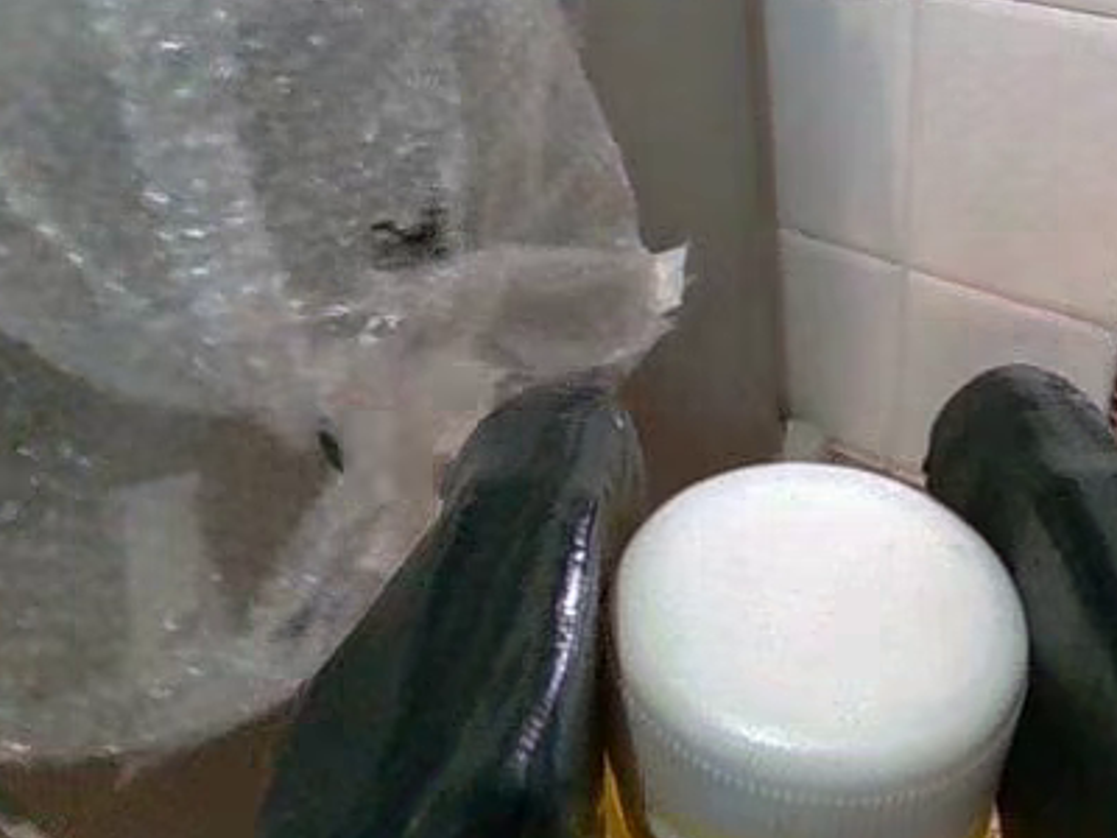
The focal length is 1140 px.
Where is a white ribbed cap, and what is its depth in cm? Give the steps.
Location: (822, 657)
Edges: (624, 696), (1020, 696)
Apparent span = 1020 - 624 = 396 px
Real span: about 2.4 cm
Distance = focal length * real span / apparent span = 1140 * 2.4 / 396 = 6.9 cm
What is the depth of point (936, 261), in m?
0.87
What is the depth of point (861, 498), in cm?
8.0
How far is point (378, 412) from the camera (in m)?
0.36
